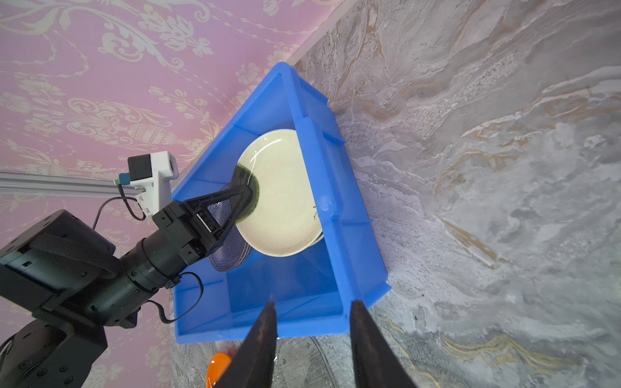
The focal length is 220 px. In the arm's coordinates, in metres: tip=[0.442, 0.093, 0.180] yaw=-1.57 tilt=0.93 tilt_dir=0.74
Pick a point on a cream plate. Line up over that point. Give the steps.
Cream plate: at (285, 200)
Going straight down, the gripper lands at: (421, 264)
Gap right in the picture ≈ -0.157 m
Gap up in the picture ≈ 0.067 m
Picture right, in the arm's axes = (cos(yaw), sin(yaw)) = (cos(-1.57), sin(-1.57)) = (0.001, -1.000)
Picture up, in the arm's axes = (-sin(yaw), cos(yaw)) = (1.000, 0.001)
Move = gap right · picture right + gap up · picture up = -0.157 · (0.001, -1.000) + 0.067 · (1.000, 0.001) = (0.067, 0.157) m
Goal = tip + move = (0.442, 0.093) + (0.067, 0.157) = (0.509, 0.250) m
Length of the move = √(0.067² + 0.157²) = 0.171 m
Lined up already (within 0.02 m)? 0.171 ≥ 0.02, so no
